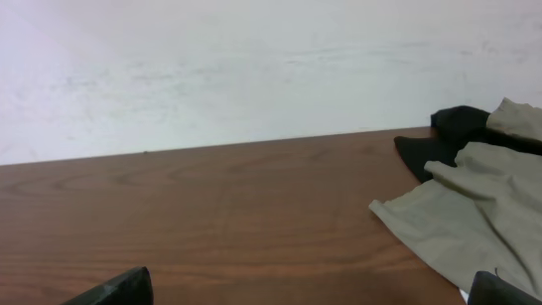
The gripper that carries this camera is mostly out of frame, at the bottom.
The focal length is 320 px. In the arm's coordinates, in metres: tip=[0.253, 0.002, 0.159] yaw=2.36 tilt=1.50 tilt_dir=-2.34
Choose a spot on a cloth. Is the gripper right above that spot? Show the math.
Cloth: pixel (517, 215)
Spot straight below the gripper: below the image
Error right in the image ≈ 0.177 m
Error up in the image ≈ 0.182 m
Image right, in the arm's axes = (cos(yaw), sin(yaw)) = (cos(2.36), sin(2.36)) = (-0.710, 0.704)
Image up, in the arm's axes = (-sin(yaw), cos(yaw)) = (-0.704, -0.710)
Move = error right × image right + error up × image up = 0.177 × (-0.710, 0.704) + 0.182 × (-0.704, -0.710) = (-0.254, -0.005) m
New position = tip + move = (0.253, 0.002) + (-0.254, -0.005) = (-0.001, -0.003) m
Distance to move = √((-0.254)² + (-0.005)²) = 0.254 m
Lined up (within 0.02 m)? 0.254 ≥ 0.02, so no
